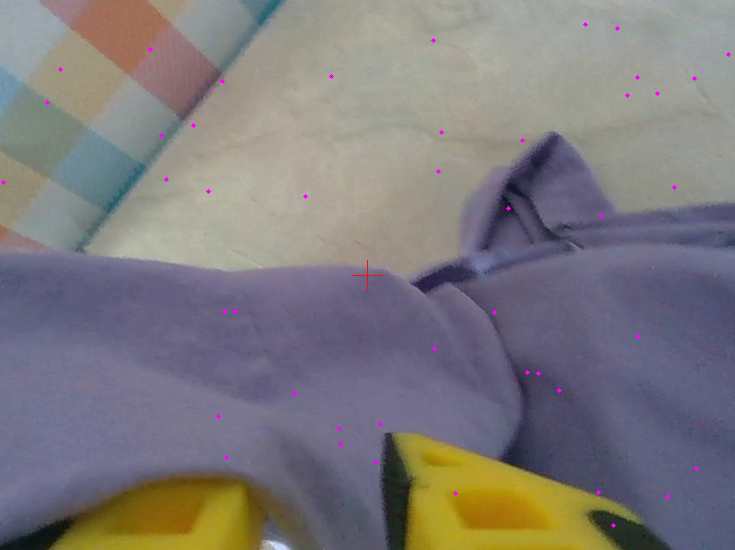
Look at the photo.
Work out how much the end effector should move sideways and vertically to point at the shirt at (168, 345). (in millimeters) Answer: left 34 millimetres / up 8 millimetres
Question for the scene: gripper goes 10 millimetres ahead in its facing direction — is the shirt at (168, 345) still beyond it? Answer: yes
